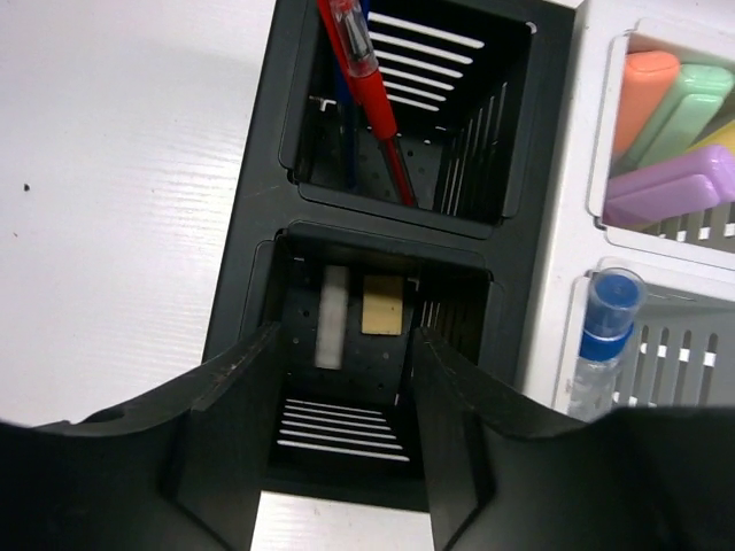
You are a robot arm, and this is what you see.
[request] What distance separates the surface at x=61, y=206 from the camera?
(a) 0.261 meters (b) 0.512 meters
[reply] a
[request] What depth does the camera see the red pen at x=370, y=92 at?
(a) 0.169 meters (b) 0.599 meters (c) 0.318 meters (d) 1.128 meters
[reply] a
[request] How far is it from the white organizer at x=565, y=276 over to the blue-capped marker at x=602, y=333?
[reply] 0.027 meters
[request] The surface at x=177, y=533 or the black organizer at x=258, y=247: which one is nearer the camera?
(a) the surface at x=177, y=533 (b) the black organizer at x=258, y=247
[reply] a
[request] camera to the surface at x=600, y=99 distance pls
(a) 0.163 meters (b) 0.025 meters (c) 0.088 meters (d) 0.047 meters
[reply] a
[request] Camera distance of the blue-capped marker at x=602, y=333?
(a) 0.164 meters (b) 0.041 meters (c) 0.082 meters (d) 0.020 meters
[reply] a
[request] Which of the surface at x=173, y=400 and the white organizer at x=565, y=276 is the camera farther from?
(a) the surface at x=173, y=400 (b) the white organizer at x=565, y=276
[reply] b
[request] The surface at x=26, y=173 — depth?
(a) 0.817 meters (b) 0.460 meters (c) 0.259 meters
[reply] c
